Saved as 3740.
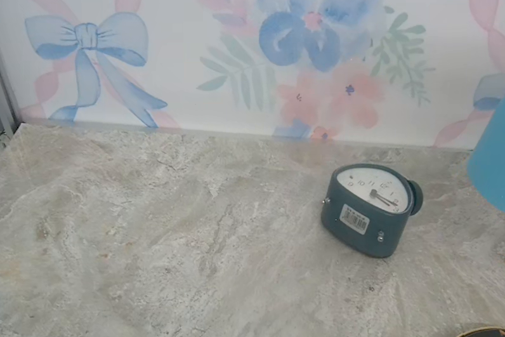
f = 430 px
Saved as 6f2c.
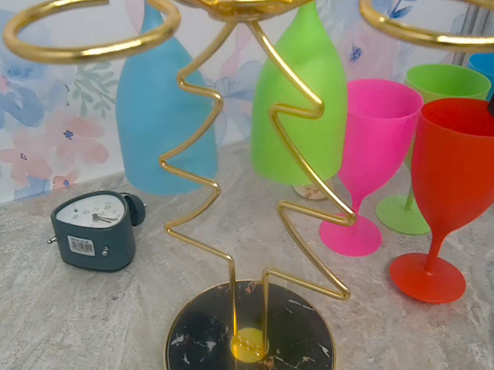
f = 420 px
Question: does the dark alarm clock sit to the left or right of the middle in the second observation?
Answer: left

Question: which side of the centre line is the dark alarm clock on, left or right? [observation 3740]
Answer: right

